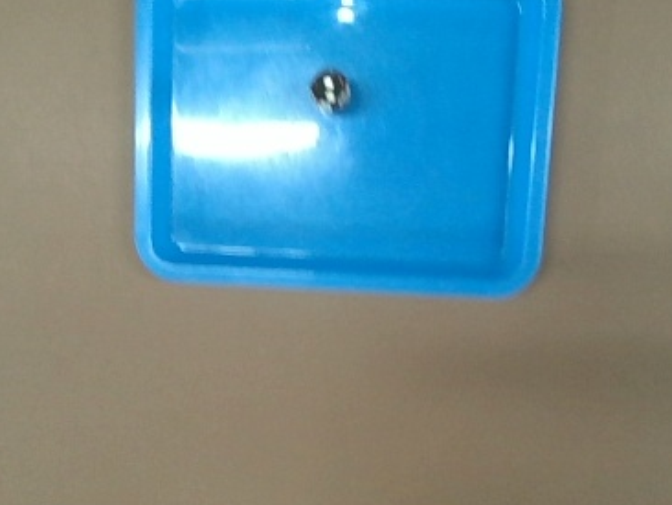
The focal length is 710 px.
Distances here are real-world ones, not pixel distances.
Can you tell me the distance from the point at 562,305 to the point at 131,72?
41.5 cm

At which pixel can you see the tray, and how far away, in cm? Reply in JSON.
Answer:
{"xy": [426, 184], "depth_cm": 60.0}

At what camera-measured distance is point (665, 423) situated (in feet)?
1.995

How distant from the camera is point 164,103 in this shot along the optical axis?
59.5 centimetres

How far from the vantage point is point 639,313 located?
600mm

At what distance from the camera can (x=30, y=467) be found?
644 millimetres

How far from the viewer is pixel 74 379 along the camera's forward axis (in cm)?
63.3

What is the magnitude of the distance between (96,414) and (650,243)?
505mm

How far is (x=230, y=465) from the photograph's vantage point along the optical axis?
633mm

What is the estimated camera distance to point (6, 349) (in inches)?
24.98

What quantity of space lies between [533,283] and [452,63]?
195 mm

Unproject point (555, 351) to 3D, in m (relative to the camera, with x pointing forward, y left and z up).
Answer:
(0.608, -0.187, -0.085)

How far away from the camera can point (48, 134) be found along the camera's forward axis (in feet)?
2.012

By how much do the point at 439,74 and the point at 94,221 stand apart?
32.0 cm

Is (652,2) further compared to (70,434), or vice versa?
(70,434)

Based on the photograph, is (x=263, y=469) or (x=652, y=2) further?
(x=263, y=469)

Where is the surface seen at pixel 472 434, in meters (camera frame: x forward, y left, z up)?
(0.618, -0.119, -0.159)
